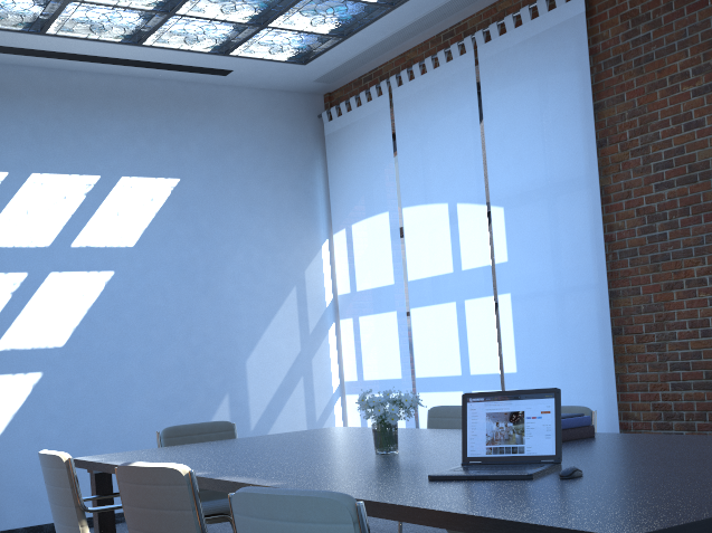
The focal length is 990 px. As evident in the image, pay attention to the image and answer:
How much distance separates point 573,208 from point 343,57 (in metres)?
3.04

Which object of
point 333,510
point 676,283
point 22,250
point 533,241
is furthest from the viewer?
point 22,250

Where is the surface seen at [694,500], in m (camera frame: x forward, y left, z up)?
(2.47, -0.87, -0.60)

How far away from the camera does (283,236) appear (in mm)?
9900

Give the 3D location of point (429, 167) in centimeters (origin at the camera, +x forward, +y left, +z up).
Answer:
(860, -64, 85)

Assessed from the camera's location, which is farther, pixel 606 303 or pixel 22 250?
pixel 22 250

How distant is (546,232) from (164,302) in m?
3.72

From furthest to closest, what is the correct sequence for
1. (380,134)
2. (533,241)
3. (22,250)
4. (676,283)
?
(380,134)
(22,250)
(533,241)
(676,283)

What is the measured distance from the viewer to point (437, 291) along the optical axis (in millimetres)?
8523

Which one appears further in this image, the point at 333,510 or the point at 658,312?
the point at 658,312

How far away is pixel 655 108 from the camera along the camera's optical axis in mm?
6505

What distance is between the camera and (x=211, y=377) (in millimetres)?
9330

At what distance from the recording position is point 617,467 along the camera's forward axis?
10.7 ft

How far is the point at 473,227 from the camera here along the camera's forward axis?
8078 millimetres

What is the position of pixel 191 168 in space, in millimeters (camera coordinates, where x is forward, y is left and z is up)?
(9507, 1530, 910)

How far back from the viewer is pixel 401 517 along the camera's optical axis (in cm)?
283

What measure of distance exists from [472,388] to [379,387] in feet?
4.78

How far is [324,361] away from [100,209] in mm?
2603

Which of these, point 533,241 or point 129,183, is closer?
point 533,241

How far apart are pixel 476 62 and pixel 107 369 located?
163 inches

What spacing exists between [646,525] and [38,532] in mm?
7216

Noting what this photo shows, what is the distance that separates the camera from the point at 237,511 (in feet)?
8.86

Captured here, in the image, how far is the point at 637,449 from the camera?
376 centimetres
